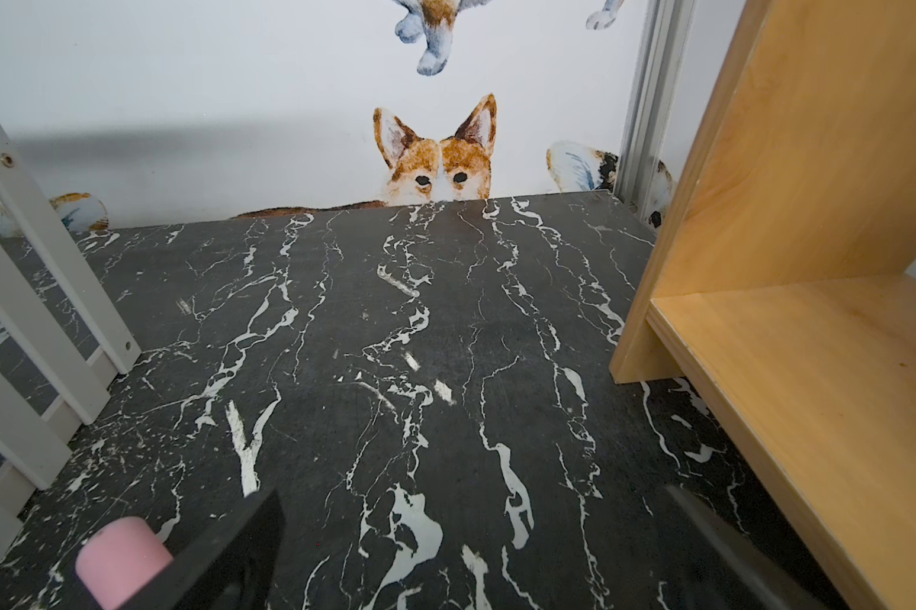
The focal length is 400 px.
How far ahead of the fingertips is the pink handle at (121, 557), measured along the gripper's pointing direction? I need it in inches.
1.5 inches.
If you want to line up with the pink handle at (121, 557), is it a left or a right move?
Left.
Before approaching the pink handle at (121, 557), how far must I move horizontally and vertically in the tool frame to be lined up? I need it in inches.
Left: 5.9 inches and down: 3.3 inches.
